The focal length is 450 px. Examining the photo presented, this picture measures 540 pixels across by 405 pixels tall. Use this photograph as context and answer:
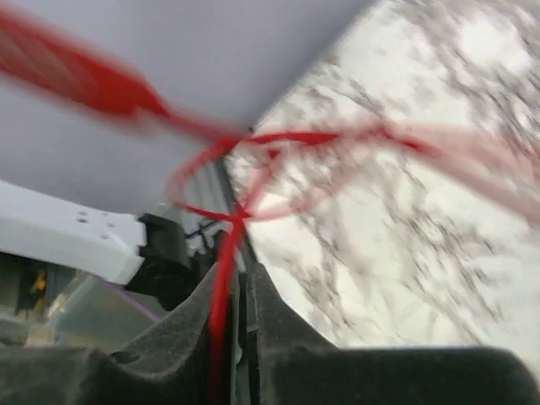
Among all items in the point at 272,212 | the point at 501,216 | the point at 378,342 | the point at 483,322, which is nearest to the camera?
the point at 483,322

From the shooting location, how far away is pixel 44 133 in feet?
2.235

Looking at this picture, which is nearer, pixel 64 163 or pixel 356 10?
pixel 356 10

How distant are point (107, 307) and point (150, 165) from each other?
0.879 ft

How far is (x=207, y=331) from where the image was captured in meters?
0.087

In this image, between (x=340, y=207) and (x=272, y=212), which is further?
(x=272, y=212)

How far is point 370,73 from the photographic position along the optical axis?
0.573m

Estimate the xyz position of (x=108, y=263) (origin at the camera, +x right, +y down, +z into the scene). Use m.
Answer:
(-0.168, 0.063, 0.457)

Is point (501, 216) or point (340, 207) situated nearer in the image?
point (501, 216)

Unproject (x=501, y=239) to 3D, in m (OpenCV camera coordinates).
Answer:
(0.191, 0.031, 0.371)

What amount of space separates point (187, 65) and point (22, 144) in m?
0.285

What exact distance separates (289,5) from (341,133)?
224 millimetres

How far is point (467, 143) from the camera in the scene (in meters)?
0.433

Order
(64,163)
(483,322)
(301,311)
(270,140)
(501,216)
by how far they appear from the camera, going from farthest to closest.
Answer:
1. (64,163)
2. (270,140)
3. (301,311)
4. (501,216)
5. (483,322)

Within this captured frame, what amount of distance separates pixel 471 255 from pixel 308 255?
183mm

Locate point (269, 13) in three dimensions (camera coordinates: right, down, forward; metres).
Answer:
(-0.001, -0.271, 0.650)

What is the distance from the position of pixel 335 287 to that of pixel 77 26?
0.478 metres

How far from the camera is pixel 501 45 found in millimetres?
455

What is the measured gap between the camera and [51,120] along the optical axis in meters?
0.669

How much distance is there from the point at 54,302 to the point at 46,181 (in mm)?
357

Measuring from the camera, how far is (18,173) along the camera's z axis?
711 millimetres

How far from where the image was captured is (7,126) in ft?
2.156

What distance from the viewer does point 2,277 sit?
2762mm
